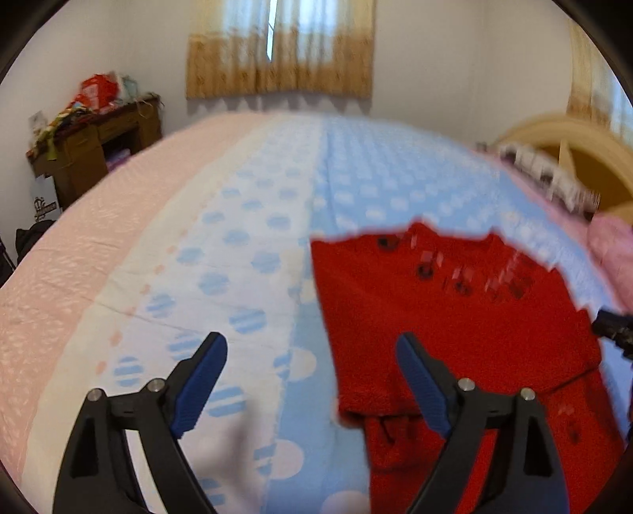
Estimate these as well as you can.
Does the camera see the spot at (129, 263) at a greater distance than the spot at (251, 458)? Answer yes or no.
Yes.
I need to know if the spot at (189, 405) is closer than 4.2 cm to the camera. Answer yes or no.
No.
Tell me how far into the scene the spot at (263, 70) sits, measured from the camera. [centimetres]
Estimated at 140.5 cm.
The spot at (129, 263) is how far from the spot at (140, 236) in centimetres?
About 5.1 cm apart.
Is the spot at (140, 236) more in the foreground than the spot at (285, 455)? Answer yes or no.
No.
What's the length of the vector from the spot at (251, 458) to the spot at (189, 405) in centimetres?
About 7.9 cm.
